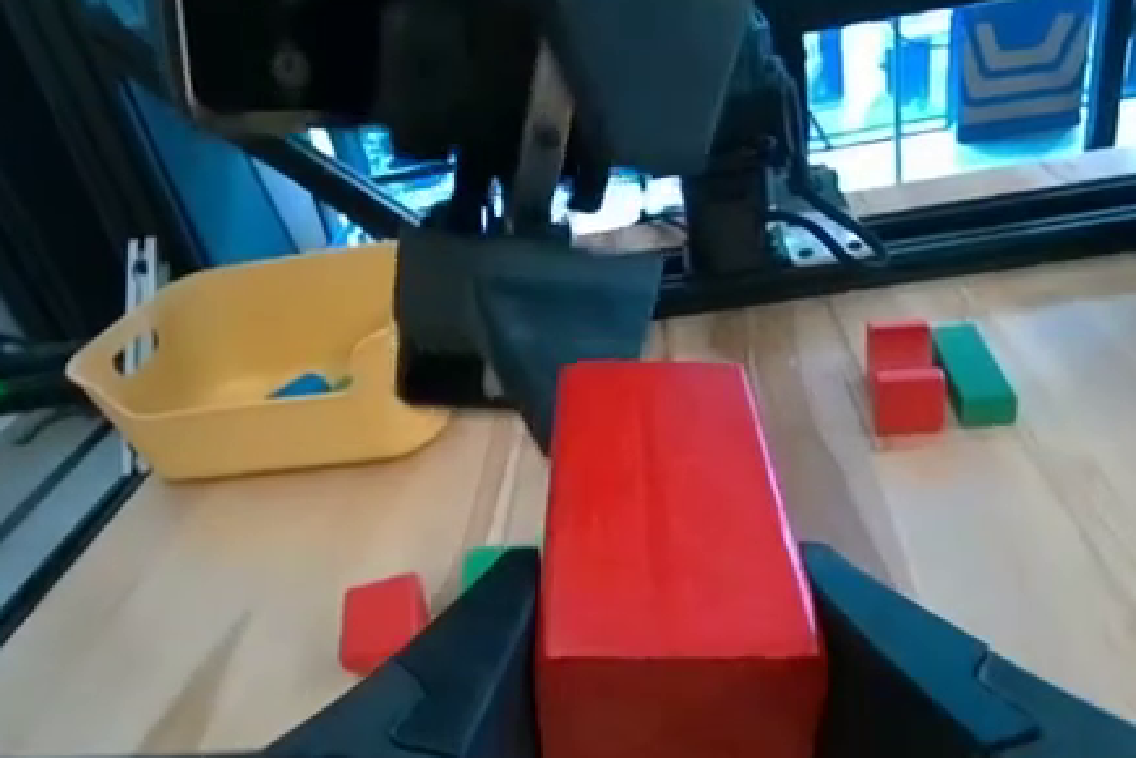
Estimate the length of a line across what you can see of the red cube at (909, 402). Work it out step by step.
Physical size ≈ 3.3 cm
Edge pixels: (870, 402), (946, 402)
Size in the image = 946 - 870 = 76 px
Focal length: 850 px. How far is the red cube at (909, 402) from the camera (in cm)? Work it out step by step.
Distance from the camera = focal length · physical size / size in the image = 850 · 3.3 / 76 = 36.9 cm
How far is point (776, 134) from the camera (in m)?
0.488
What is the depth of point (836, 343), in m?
0.477
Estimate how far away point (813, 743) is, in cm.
8.7
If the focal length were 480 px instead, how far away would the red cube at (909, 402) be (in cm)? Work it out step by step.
Distance from the camera = focal length · physical size / size in the image = 480 · 3.3 / 76 = 20.8 cm
